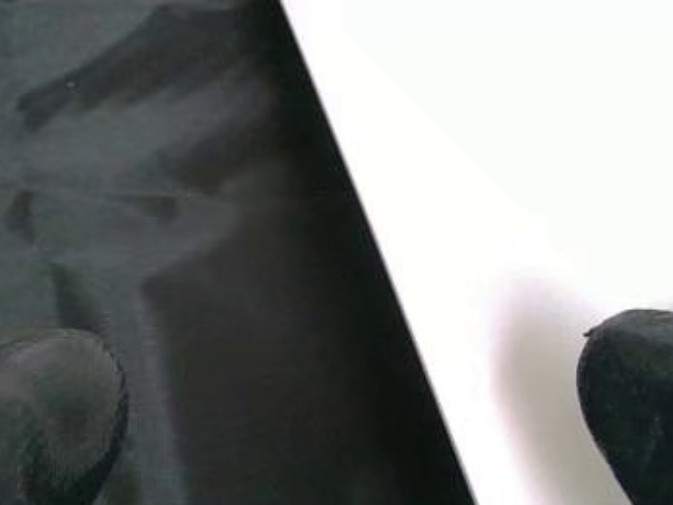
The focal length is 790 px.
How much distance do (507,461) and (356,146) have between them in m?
0.10

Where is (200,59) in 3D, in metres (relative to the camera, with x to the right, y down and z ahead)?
(-0.049, -0.069, 0.282)

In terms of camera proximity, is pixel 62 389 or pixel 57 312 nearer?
pixel 62 389

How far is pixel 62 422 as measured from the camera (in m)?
0.08

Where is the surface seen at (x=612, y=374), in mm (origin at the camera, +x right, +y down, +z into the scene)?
(32, 14, 94)

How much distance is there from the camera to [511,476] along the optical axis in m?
0.12

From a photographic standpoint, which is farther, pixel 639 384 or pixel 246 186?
pixel 246 186

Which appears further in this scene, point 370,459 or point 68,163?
point 68,163

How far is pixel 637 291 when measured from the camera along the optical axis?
0.365 feet

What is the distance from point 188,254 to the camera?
21.7 cm

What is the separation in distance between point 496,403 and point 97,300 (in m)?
0.11

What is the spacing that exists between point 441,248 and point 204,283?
3.11 inches

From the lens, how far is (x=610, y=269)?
11.6 centimetres

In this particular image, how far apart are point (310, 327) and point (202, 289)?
0.102ft

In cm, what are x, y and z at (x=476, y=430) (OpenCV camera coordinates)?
(2.4, 3.1, 13.5)

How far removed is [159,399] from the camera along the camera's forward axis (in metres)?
0.18

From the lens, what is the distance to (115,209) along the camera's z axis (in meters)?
0.22

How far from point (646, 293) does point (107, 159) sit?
17.5 centimetres

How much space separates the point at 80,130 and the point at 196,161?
39 millimetres

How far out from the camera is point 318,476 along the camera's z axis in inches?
6.67

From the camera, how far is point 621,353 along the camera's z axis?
9.2 centimetres

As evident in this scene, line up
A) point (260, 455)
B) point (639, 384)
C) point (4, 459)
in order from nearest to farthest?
point (4, 459)
point (639, 384)
point (260, 455)

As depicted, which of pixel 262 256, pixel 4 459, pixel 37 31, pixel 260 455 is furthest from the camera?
pixel 37 31
